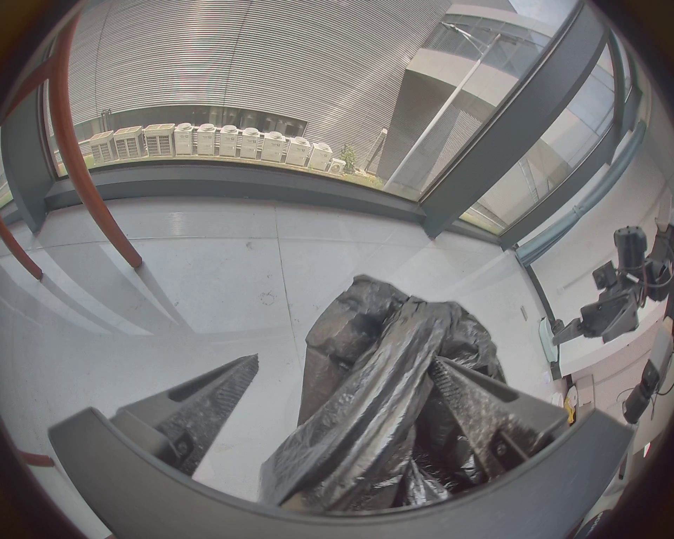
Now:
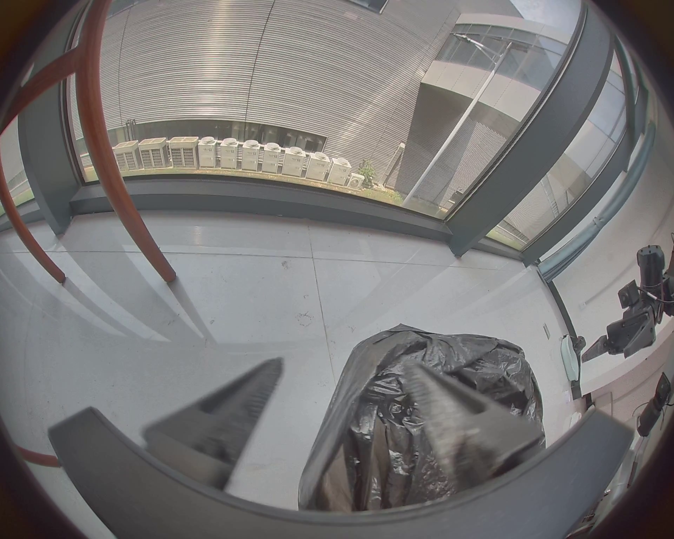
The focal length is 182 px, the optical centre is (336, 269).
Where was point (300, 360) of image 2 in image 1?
[262, 339]
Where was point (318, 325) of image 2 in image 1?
[281, 303]
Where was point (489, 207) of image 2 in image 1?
[463, 188]
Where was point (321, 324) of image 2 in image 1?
[284, 302]
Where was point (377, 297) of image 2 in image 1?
[343, 276]
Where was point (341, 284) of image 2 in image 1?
[306, 263]
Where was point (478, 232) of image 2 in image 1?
[451, 213]
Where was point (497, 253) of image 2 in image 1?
[474, 237]
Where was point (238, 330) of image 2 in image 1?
[201, 311]
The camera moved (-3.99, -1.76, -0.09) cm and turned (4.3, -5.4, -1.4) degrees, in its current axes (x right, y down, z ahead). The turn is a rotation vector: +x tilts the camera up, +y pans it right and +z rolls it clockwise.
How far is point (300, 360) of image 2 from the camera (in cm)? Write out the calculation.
Same point in image 1: (262, 339)
Lens distortion: too large to triangulate
Estimated depth ≈ 28.9 cm
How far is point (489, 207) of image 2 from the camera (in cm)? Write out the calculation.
Same point in image 1: (463, 188)
Lens distortion: too large to triangulate
Estimated depth ≈ 55.6 cm
